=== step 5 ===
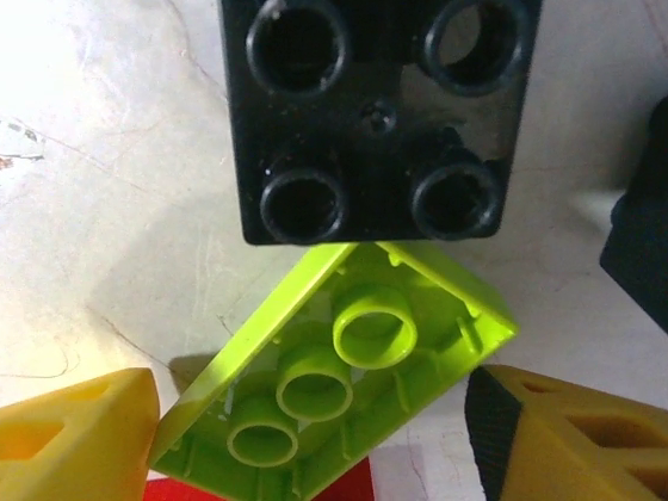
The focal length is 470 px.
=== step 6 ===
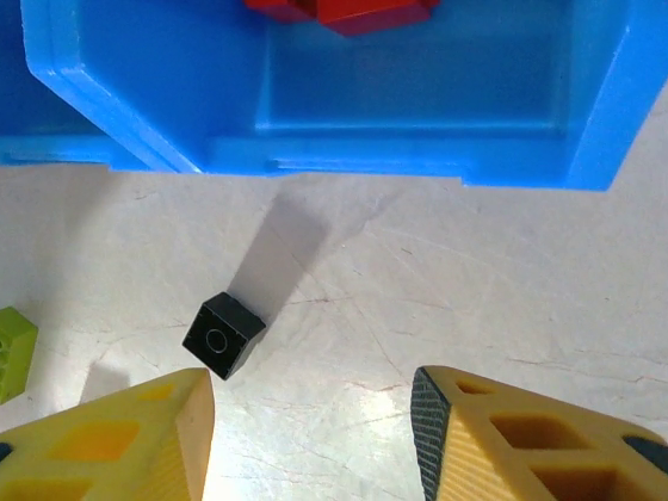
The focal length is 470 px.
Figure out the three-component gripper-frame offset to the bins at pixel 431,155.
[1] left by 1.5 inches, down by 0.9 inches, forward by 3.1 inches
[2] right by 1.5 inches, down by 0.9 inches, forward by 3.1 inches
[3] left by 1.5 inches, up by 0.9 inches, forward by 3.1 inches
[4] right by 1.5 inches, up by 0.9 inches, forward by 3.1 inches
4
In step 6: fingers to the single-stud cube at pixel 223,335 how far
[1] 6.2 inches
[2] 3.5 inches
1
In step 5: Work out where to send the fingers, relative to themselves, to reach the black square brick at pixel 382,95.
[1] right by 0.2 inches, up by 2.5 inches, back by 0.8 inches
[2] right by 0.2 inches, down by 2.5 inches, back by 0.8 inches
1
